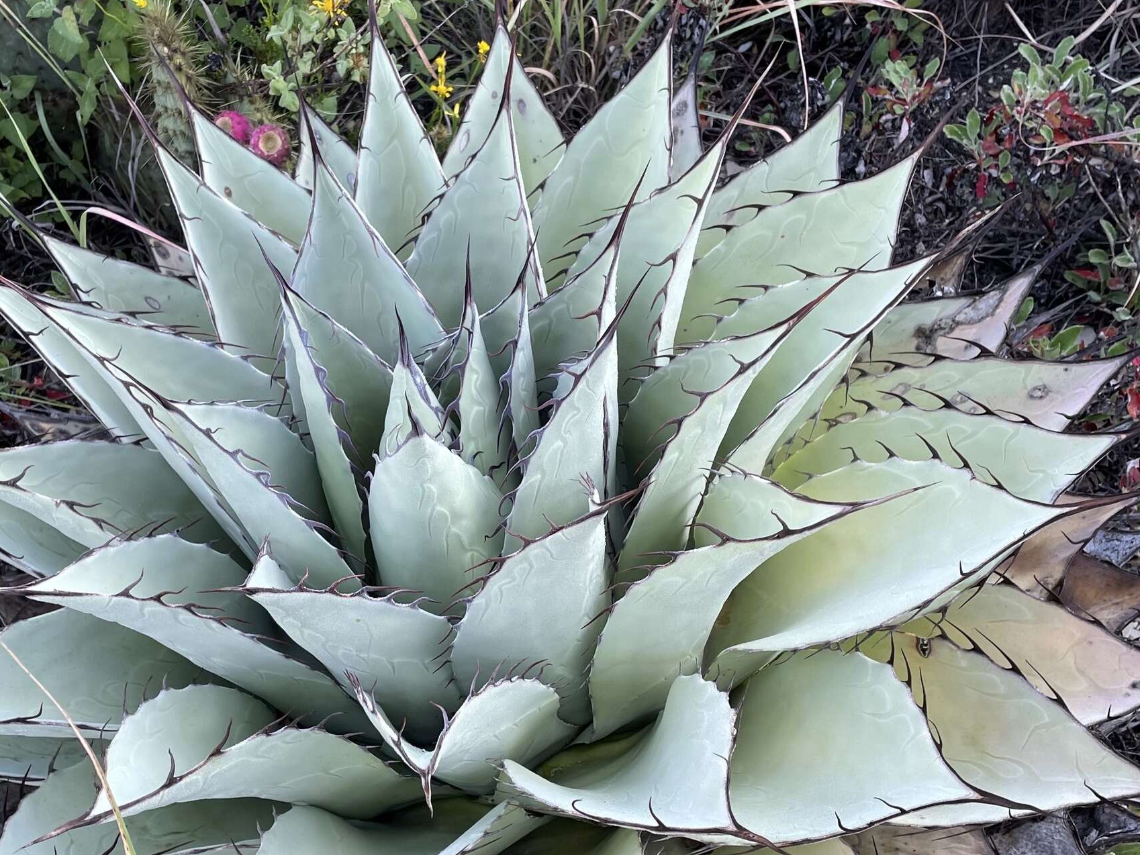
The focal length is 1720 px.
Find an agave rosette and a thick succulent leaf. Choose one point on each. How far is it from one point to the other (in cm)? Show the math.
Agave rosette: at (530, 629), depth ≈ 99.5 cm
Thick succulent leaf: at (879, 555), depth ≈ 101.2 cm
Offset in the image plane ≈ 21.0 cm
Depth offset = 101.2 − 99.5 = 1.7 cm
Distance = √(offset in the image plane² + depth offset²) = √(21.0² + 1.7²) = 21.1 cm
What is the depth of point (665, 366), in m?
1.062
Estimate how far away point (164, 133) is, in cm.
155.0
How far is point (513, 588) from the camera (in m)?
0.960
